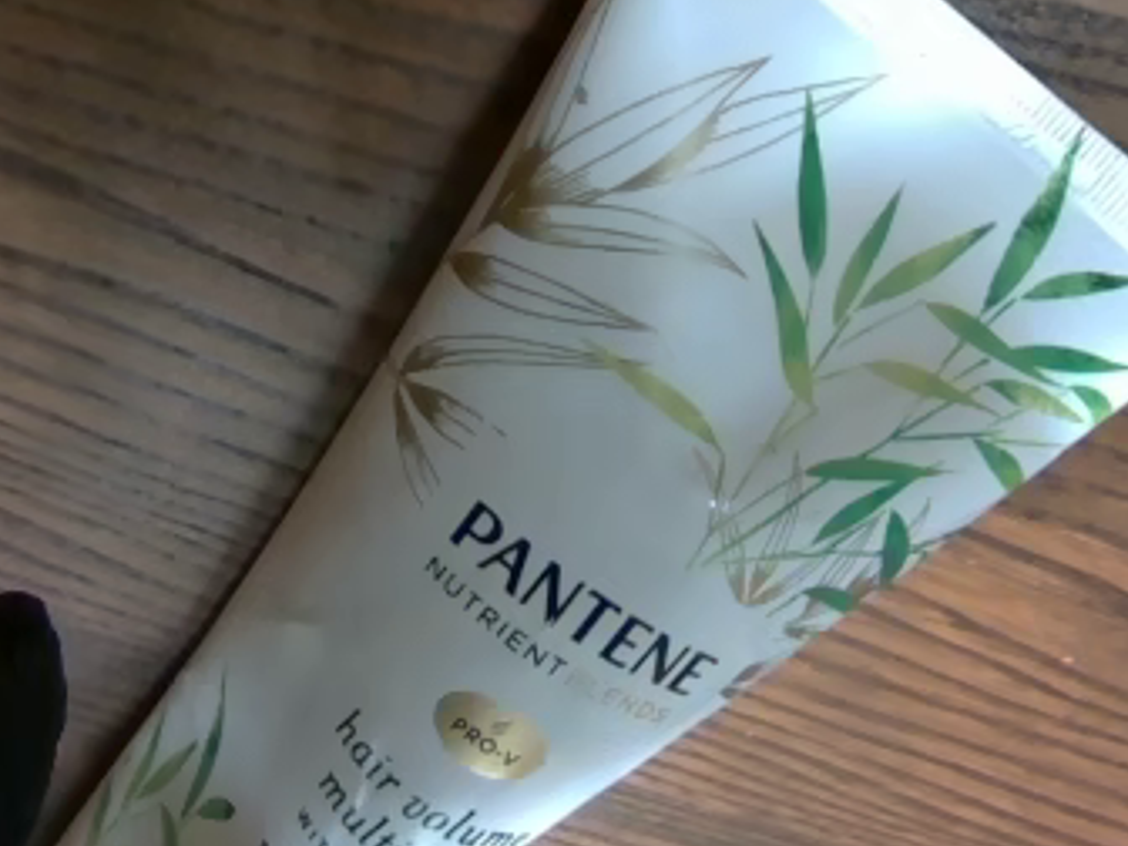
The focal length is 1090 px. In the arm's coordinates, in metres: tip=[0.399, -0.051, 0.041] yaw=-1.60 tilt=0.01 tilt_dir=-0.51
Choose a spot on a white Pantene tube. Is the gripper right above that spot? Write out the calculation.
White Pantene tube: pixel (817, 283)
Going straight down, the gripper lands at: (597, 549)
Gap right in the picture ≈ 0.021 m
Gap up in the picture ≈ 0.024 m
Picture right, in the arm's axes = (cos(yaw), sin(yaw)) = (cos(-1.60), sin(-1.60)) = (-0.029, -1.000)
Picture up, in the arm's axes = (-sin(yaw), cos(yaw)) = (1.000, -0.029)
Move = gap right * picture right + gap up * picture up = 0.021 * (-0.029, -1.000) + 0.024 * (1.000, -0.029) = (0.023, -0.022) m
Goal = tip + move = (0.399, -0.051) + (0.023, -0.022) = (0.422, -0.073) m
Length of the move = sqrt(0.023^2 + (-0.022)^2) = 0.032 m
Lined up (within 0.02 m)? 0.032 >= 0.02, so no
